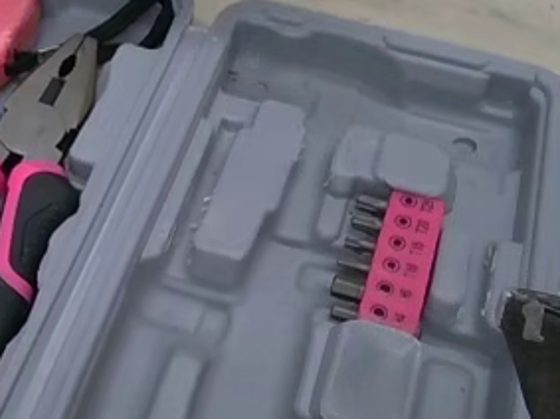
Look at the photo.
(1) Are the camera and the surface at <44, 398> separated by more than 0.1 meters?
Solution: yes
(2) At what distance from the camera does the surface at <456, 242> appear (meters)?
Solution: About 0.231 meters from the camera.
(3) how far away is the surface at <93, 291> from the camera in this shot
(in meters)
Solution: The surface at <93, 291> sits about 0.207 meters away.
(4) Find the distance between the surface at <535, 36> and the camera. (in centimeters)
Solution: Depth: 30.7 centimeters.
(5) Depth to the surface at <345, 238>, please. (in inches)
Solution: Roughly 9.2 inches.
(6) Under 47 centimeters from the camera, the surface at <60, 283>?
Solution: yes
